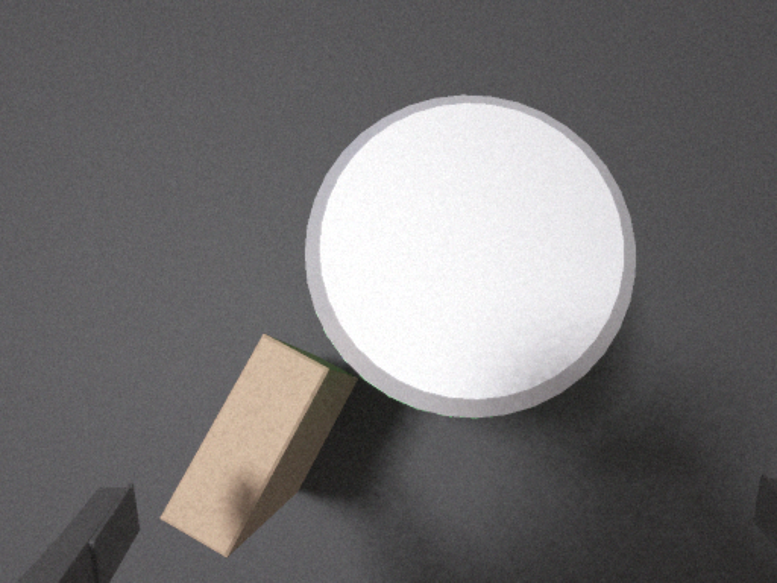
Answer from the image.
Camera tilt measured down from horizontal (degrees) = 81
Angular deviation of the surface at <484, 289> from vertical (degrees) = 90
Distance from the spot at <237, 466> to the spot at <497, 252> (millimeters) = 76
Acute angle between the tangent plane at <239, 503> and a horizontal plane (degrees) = 0
